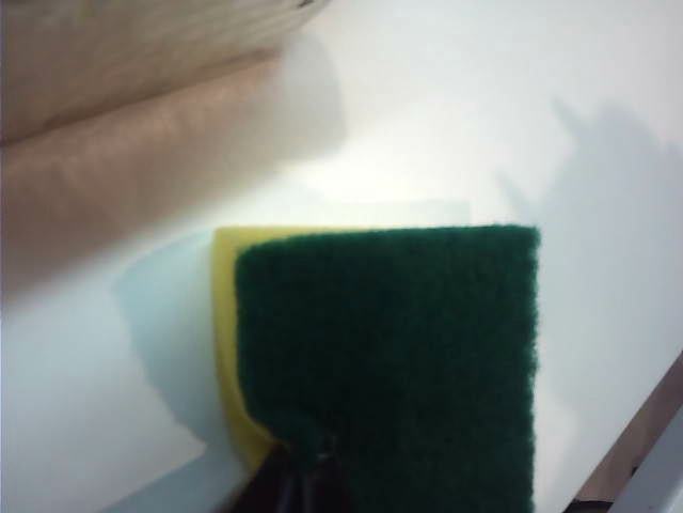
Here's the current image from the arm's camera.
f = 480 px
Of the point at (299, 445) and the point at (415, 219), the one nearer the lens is the point at (299, 445).
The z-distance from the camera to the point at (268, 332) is 3.4 in.
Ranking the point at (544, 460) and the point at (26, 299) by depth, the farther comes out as the point at (544, 460).
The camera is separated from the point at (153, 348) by 3.8 in.
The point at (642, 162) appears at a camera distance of 7.4 in.
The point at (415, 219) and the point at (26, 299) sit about 3.5 in from each other.
